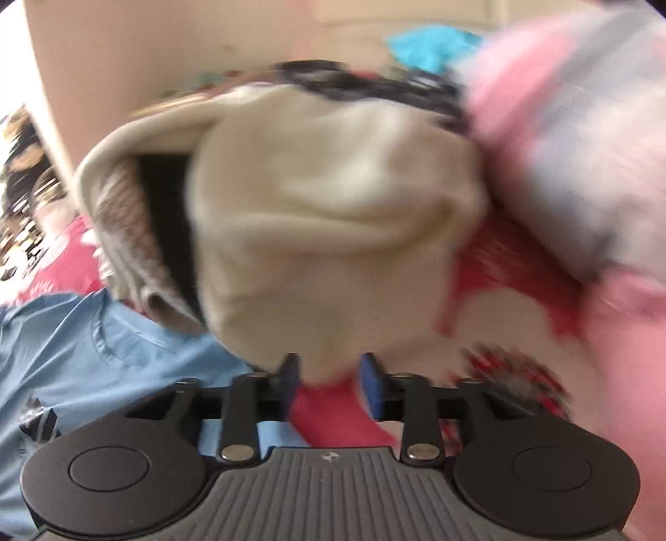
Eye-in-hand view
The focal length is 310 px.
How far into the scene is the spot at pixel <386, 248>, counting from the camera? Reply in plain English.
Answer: That's 198 millimetres.
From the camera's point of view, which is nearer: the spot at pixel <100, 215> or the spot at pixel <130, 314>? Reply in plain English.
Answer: The nearer one is the spot at pixel <100, 215>.
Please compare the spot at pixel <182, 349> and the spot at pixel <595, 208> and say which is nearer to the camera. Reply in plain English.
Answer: The spot at pixel <595, 208> sits closer.
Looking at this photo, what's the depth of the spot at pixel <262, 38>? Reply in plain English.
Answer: 1041 millimetres from the camera.
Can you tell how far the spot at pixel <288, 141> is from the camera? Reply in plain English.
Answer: Approximately 218 millimetres.
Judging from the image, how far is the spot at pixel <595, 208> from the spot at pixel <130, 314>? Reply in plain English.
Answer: The distance is about 421 millimetres.
